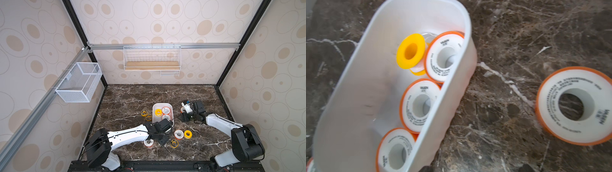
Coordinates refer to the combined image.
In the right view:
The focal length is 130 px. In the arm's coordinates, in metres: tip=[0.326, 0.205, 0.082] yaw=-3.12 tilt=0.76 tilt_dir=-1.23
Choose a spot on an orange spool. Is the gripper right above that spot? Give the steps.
Orange spool: pixel (580, 105)
Going straight down, the gripper lands at: (492, 156)
Gap right in the image: about 0.101 m
Gap up in the image: about 0.055 m
Image right, in the arm's axes = (cos(yaw), sin(yaw)) = (cos(-3.12), sin(-3.12)) = (-1.000, -0.022)
Image up, in the arm's axes = (-sin(yaw), cos(yaw)) = (0.022, -1.000)
Move = gap right * image right + gap up * image up = 0.101 * (-1.000, -0.022) + 0.055 * (0.022, -1.000) = (-0.100, -0.057) m
Target = tip + move = (0.326, 0.205) + (-0.100, -0.057) = (0.226, 0.148) m
Distance to move = sqrt((-0.100)^2 + (-0.057)^2) = 0.115 m
Lined up (within 0.02 m)? 0.115 >= 0.02, so no
